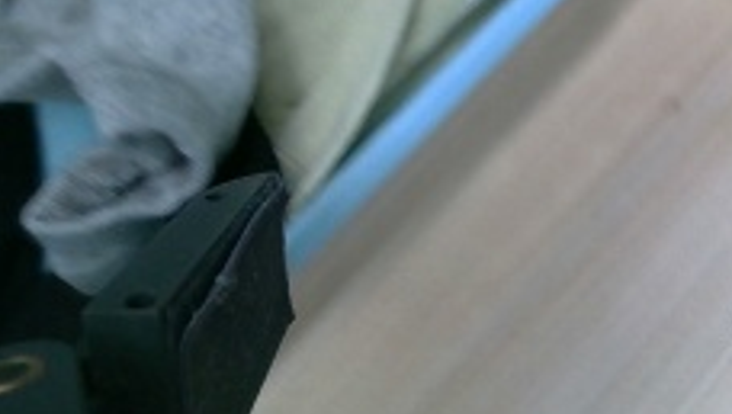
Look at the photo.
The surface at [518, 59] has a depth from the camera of 203 millimetres.
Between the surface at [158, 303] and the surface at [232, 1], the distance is 124 millimetres.
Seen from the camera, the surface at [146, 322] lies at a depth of 69 millimetres.
